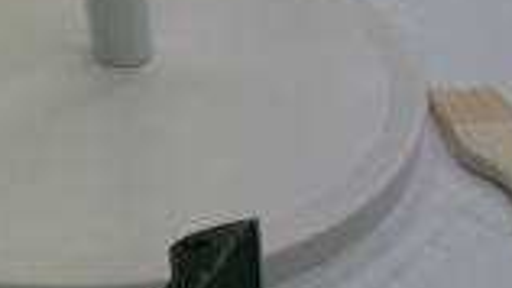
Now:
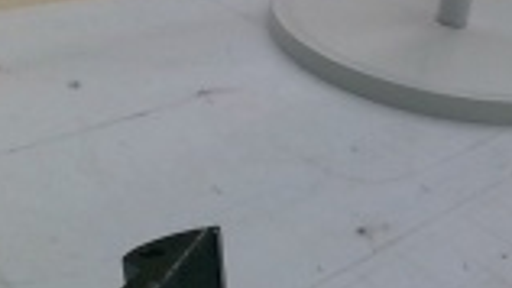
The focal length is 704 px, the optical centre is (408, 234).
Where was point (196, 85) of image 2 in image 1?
out of view
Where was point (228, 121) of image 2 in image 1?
out of view
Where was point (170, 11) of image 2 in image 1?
out of view
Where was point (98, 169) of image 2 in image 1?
out of view
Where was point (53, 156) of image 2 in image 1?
out of view
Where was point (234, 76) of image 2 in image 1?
out of view
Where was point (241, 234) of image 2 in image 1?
out of view
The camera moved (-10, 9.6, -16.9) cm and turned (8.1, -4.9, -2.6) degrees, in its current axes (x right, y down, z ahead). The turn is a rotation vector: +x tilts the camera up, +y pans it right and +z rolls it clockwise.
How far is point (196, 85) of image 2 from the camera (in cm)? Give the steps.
Same point in image 1: out of view, so can't triangulate
Estimated depth ≈ 32.8 cm
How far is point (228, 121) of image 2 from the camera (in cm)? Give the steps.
Same point in image 1: out of view, so can't triangulate
Estimated depth ≈ 30.4 cm
